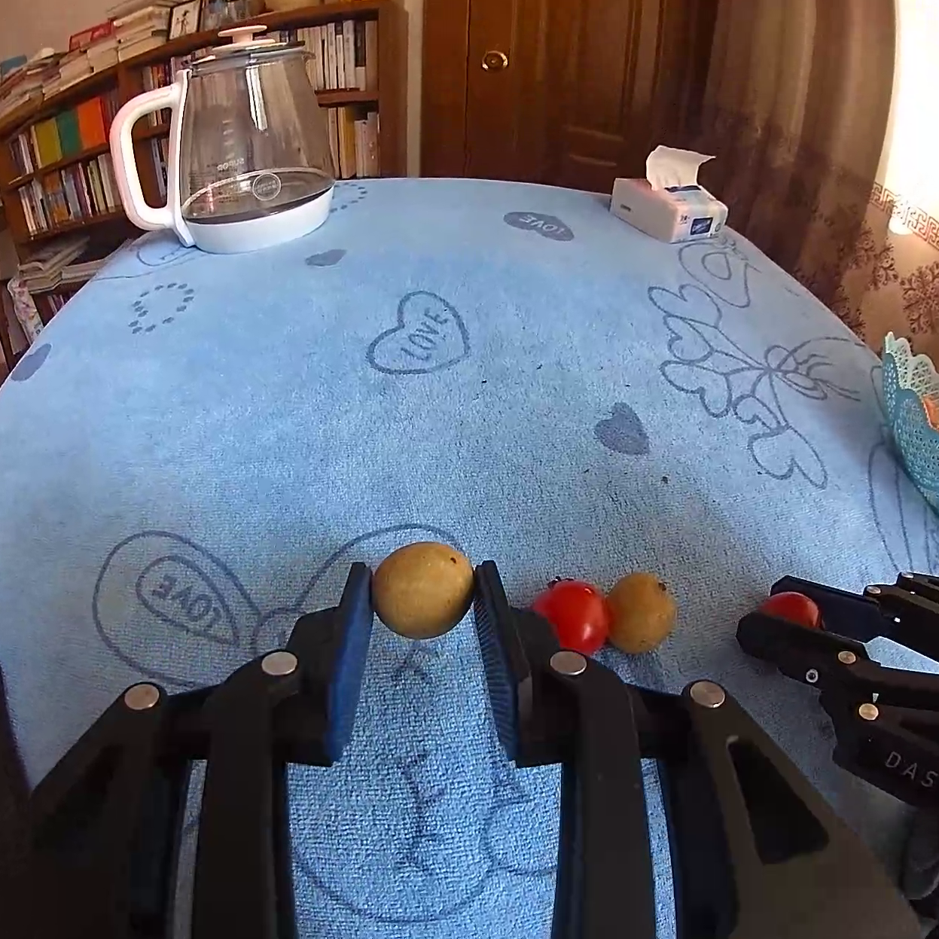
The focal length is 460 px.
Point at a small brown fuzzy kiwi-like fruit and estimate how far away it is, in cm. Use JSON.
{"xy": [425, 580], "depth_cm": 11.1}
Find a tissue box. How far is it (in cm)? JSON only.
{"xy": [684, 213], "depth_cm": 38.7}
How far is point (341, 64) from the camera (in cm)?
86.9
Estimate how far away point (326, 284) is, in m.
0.303
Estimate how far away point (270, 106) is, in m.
0.294
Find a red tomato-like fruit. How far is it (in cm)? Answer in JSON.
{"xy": [576, 611], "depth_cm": 13.6}
